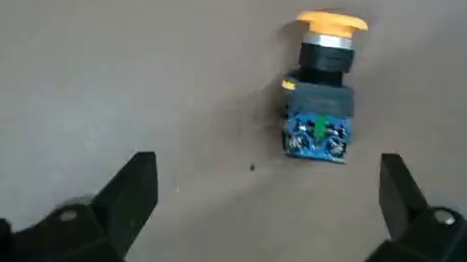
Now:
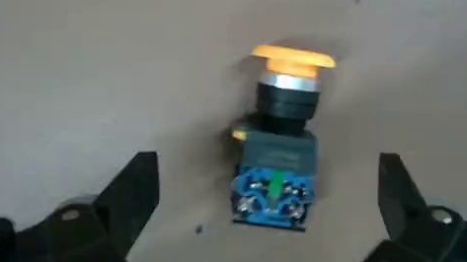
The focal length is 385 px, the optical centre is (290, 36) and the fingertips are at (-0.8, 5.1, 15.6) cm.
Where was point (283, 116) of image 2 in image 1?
[325, 70]
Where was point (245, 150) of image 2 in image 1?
[293, 98]
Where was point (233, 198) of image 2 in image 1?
[284, 137]
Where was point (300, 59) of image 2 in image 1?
[339, 22]
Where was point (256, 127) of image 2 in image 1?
[301, 80]
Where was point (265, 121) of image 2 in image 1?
[309, 74]
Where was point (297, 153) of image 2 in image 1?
[337, 100]
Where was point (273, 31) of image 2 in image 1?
out of view
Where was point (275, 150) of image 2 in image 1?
[318, 98]
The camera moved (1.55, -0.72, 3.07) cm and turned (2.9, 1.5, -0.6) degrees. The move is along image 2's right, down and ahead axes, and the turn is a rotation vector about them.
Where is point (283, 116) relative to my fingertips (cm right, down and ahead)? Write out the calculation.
Same point in image 1: (325, 70)
Lens distortion: small
Without the rotation = (325, 70) rotated by (-2.9, -1.5, 0.6) degrees = (315, 90)
Disparity in x = 315 - 283 = 32 px
Pixels from centre = 315 - 290 = 25 px
Depth = (focal length · move right - pixels from centre · move ahead) / disparity = (385 · 1.55 - 25 · 3.07) / 32 = (596.75 - 76.75) / 32 = 520 / 32 = 16.2 cm
Right of the camera = (x - centre x) · depth / focal length = (283 - 290) · 16.2 / 385 = -0.3 cm
Down from the camera = (y - centre y) · depth / focal length = (116 - 36) · 16.2 / 385 = 3.4 cm
From the fingertips = (right, down, depth) - fingertips = (-0.3, 3.4, 16.2) - (-0.8, 5.1, 15.6) = (0.5, -1.7, 0.6) cm
If I closed now, would that point be between the fingertips? maybe
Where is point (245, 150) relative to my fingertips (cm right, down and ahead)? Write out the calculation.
Same point in image 1: (293, 98)
Lens distortion: small
Without the rotation = (293, 98) rotated by (-2.9, -1.5, 0.6) degrees = (282, 118)
Disparity in x = 282 - 245 = 37 px
Pixels from centre = 282 - 290 = -8 px
Depth = (focal length · move right - pixels from centre · move ahead) / disparity = (385 · 1.55 - (-8) · 3.07) / 37 = (596.75 - (-24.56)) / 37 = 621.31 / 37 = 16.8 cm
Right of the camera = (x - centre x) · depth / focal length = (245 - 290) · 16.8 / 385 = -2.0 cm
Down from the camera = (y - centre y) · depth / focal length = (150 - 36) · 16.8 / 385 = 5.0 cm
From the fingertips = (right, down, depth) - fingertips = (-2.0, 5.0, 16.8) - (-0.8, 5.1, 15.6) = (-1.2, -0.1, 1.2) cm
If I closed now, would that point be between the fingertips? maybe
